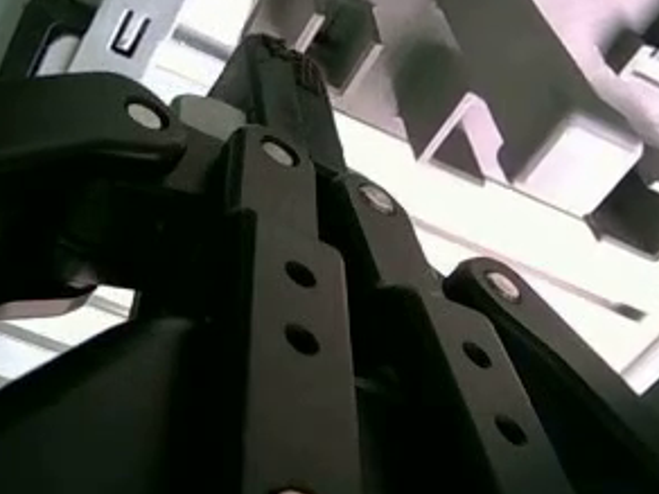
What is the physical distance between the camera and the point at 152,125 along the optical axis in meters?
0.114

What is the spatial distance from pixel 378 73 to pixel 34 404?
334 mm

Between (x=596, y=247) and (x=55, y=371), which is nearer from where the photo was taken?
(x=55, y=371)

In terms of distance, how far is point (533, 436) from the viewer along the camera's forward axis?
0.092 meters

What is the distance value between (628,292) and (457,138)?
0.499 ft

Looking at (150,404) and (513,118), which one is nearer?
(150,404)

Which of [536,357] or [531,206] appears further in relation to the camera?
[531,206]

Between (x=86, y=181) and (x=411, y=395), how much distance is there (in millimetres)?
45

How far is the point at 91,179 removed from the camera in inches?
4.18

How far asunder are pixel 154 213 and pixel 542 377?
0.169 ft

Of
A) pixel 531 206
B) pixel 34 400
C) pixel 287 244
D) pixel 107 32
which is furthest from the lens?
pixel 531 206

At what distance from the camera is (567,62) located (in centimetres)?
27.9

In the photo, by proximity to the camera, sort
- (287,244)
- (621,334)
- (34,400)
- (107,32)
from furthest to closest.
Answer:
(621,334) > (107,32) > (287,244) > (34,400)

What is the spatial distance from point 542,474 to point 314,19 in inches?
10.49

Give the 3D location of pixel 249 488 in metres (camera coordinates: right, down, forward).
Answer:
(-0.006, 0.017, 0.067)

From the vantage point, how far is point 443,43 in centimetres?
38.4

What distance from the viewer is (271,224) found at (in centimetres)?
10.1

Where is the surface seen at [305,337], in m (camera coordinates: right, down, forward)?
(-0.002, 0.009, 0.088)

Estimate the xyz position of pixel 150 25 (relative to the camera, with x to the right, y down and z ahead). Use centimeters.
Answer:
(-3.9, -4.8, 18.9)

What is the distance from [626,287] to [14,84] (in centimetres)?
43.1

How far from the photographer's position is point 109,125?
0.108 metres

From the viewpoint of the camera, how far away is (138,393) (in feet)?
0.262

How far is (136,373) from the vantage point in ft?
0.267
